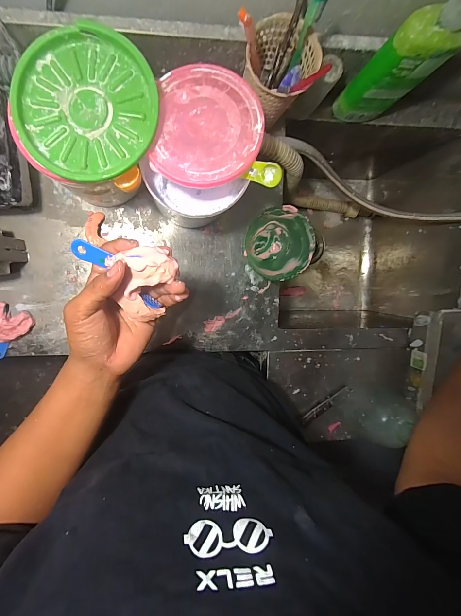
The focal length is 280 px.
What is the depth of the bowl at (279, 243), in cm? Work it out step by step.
Endpoints: (283, 205), (282, 281)
Physical size ~ 13.9 cm
Size in pixels = sqrt((283 - 282)**2 + (281 - 205)**2) = 76 px
Distance = focal length * physical size / size in pixels = 280 * 13.9 / 76 = 51.2 cm
